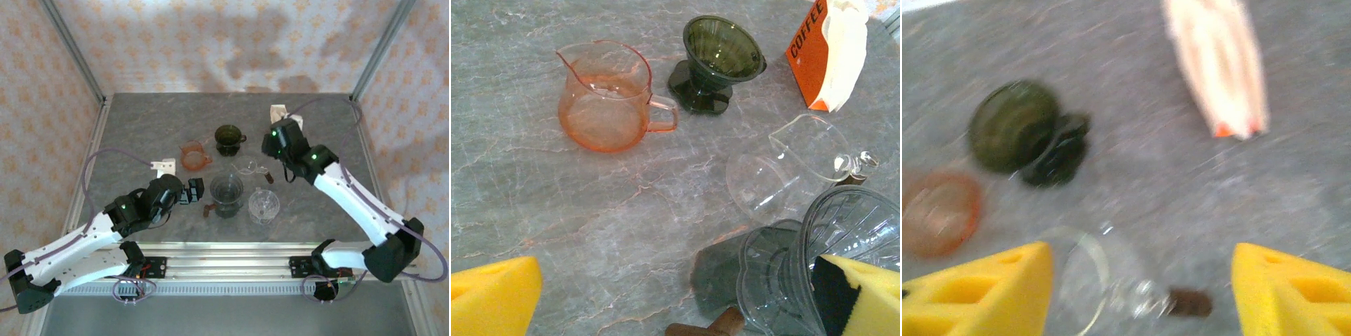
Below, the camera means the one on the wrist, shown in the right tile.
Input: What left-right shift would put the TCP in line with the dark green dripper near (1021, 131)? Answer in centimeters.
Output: left 13.6 cm
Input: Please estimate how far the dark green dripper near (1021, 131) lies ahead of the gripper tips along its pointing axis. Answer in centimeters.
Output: 25.4 cm
